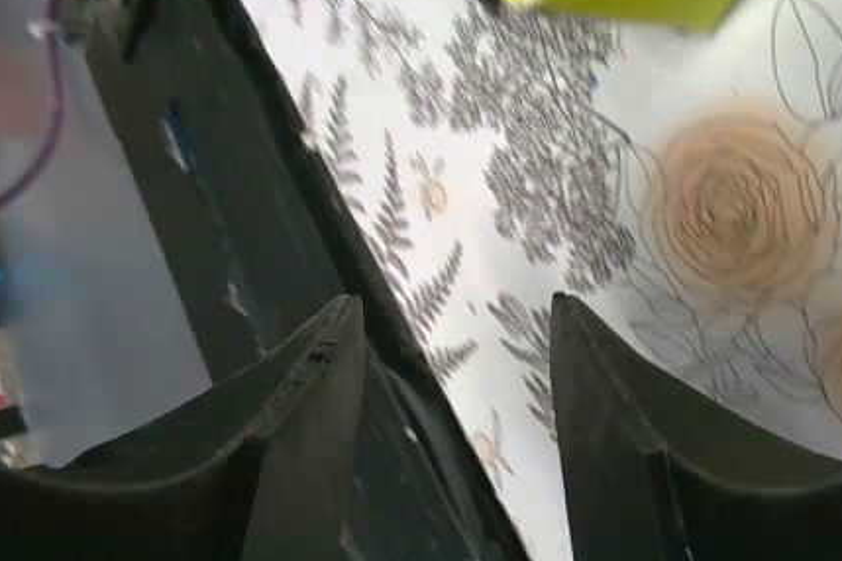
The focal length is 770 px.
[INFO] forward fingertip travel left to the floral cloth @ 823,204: 11 millimeters
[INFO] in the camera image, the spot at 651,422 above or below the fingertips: below
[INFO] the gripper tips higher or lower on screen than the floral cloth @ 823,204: lower
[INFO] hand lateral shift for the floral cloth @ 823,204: 68 millimeters right
